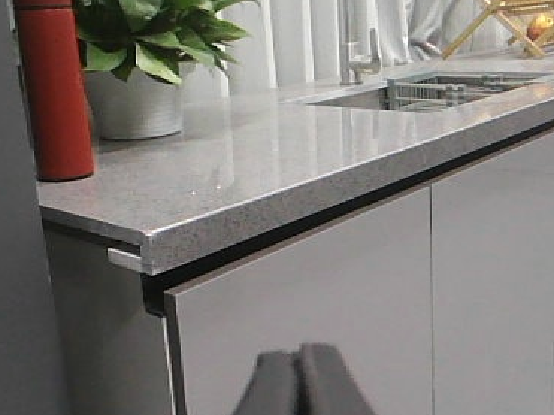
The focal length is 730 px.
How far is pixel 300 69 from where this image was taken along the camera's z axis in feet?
5.910

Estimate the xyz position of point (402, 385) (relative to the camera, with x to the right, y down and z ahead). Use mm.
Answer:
(183, 260, 1066)

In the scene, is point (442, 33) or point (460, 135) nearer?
point (460, 135)

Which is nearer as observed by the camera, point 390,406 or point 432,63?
point 390,406

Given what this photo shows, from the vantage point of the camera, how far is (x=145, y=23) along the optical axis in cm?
102.2

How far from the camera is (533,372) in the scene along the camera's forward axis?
145.9 centimetres

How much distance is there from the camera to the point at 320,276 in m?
0.884

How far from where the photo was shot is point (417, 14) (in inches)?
86.33

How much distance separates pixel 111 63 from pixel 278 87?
786mm

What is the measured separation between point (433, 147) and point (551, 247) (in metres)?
0.547

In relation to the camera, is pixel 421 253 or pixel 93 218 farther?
pixel 421 253

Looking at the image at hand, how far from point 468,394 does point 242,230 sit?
0.663 metres

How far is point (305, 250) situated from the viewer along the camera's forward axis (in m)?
0.857

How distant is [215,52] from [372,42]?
69.4 cm

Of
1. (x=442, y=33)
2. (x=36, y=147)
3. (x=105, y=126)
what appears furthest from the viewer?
(x=442, y=33)

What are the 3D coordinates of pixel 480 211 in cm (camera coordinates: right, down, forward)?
(33.2, 0.6, 118.6)

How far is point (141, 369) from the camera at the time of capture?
777 mm

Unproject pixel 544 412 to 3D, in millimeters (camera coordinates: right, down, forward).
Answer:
(561, 430, 1533)

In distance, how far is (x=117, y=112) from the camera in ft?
3.783

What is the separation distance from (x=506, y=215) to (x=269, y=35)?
0.748m

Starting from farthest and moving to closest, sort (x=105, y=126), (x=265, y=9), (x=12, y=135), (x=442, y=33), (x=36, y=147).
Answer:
(x=442, y=33), (x=265, y=9), (x=105, y=126), (x=36, y=147), (x=12, y=135)

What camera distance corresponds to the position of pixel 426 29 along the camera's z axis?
221.0cm

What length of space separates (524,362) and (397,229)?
1.901 ft
